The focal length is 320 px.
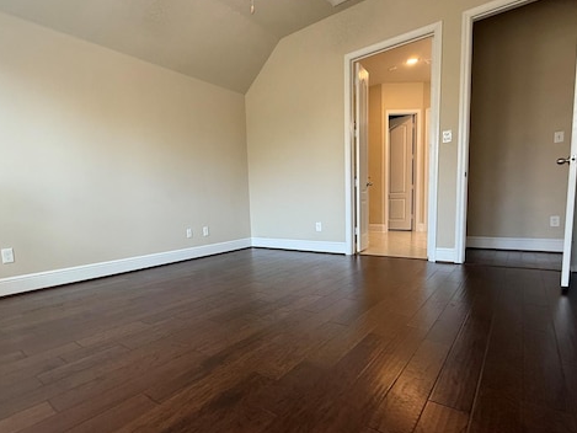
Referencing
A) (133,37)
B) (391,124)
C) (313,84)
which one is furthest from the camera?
(391,124)

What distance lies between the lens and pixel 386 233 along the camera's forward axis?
6213mm

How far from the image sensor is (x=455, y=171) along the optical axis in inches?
134

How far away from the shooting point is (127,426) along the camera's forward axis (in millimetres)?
953

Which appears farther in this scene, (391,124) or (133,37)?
(391,124)

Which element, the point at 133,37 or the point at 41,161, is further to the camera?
the point at 133,37

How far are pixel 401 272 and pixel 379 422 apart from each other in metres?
2.18

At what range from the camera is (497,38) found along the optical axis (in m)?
4.21

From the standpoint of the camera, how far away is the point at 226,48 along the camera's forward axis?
4067mm

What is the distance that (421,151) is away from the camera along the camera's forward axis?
647 centimetres

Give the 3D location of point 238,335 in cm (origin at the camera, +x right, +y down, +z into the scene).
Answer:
(-28, 66, 169)

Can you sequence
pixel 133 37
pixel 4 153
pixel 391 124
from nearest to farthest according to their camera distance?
pixel 4 153
pixel 133 37
pixel 391 124

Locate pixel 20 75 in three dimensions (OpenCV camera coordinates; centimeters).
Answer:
(-232, -121, 260)

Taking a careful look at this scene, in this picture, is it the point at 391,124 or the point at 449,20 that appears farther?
the point at 391,124

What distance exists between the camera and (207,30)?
371cm

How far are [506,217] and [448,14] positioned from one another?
239 centimetres

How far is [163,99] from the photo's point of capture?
3781 mm

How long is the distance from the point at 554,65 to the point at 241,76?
356cm

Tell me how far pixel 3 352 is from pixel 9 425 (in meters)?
0.76

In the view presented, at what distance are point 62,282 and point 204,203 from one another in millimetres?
1974

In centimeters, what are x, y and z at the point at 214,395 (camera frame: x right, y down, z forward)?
(-28, 68, 114)

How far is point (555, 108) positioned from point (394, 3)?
2106 millimetres

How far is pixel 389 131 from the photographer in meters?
6.66
